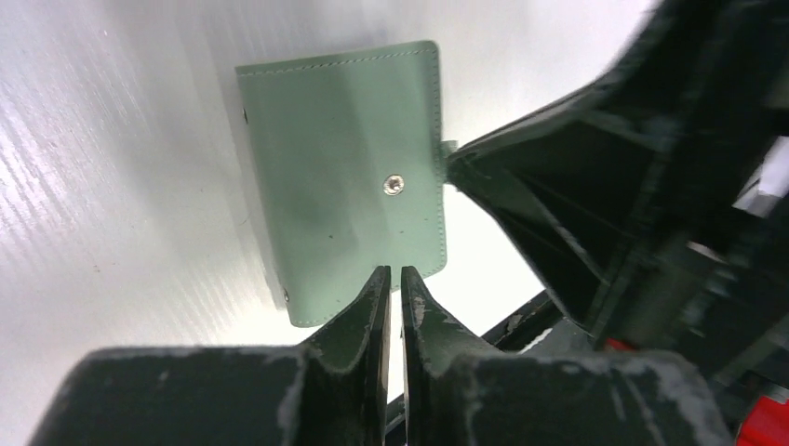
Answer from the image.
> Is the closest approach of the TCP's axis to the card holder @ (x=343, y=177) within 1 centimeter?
No.
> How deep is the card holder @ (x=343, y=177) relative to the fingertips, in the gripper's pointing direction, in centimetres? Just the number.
3.1
